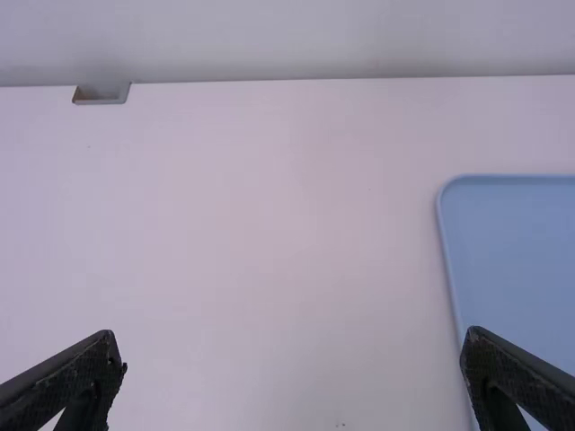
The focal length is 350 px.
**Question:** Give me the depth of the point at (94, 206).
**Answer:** about 341 millimetres

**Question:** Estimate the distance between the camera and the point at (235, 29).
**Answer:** about 375 millimetres

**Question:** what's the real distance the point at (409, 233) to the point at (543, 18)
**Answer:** about 270 millimetres

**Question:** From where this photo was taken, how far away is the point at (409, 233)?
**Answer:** about 317 millimetres

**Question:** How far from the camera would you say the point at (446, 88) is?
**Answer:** about 392 millimetres

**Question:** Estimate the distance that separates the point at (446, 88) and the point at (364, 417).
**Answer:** about 344 millimetres

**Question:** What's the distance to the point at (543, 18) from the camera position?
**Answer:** about 359 millimetres

